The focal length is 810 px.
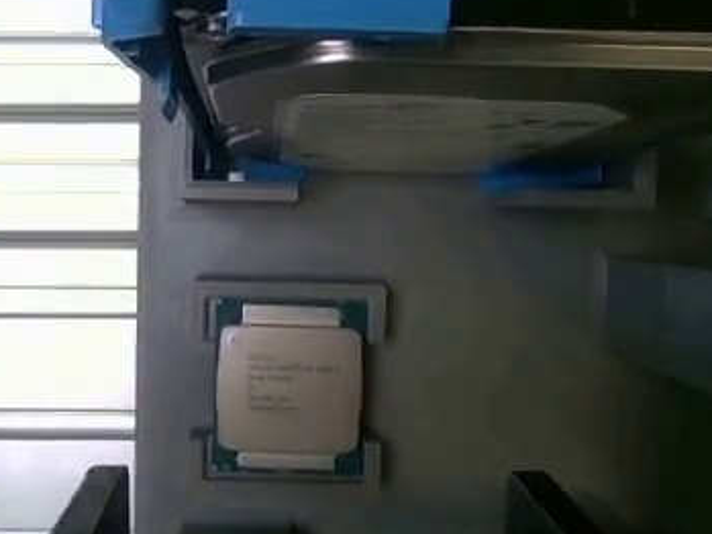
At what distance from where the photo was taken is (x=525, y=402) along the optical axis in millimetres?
258

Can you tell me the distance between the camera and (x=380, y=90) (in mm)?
121

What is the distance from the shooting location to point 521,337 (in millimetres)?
257

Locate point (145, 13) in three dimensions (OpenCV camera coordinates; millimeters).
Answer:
(-23, -28, 87)

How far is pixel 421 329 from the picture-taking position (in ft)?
0.830

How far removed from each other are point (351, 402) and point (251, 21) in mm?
163

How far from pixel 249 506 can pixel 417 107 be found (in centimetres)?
15.8

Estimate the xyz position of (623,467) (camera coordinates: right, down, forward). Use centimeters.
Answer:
(8.2, 6.2, 26.2)

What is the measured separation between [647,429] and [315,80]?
0.192 metres

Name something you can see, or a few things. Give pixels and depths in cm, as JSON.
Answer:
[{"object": "cpu", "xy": [290, 388], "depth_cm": 23.6}]

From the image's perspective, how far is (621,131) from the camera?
0.164m

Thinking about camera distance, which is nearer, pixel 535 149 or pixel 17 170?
pixel 535 149

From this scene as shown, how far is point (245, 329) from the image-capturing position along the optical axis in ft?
0.767

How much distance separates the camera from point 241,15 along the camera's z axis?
9.0 centimetres

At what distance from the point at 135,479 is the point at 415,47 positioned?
0.619 feet

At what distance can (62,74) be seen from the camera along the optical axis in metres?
0.243

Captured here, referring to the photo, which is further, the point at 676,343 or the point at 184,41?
the point at 676,343

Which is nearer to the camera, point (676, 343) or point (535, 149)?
point (535, 149)
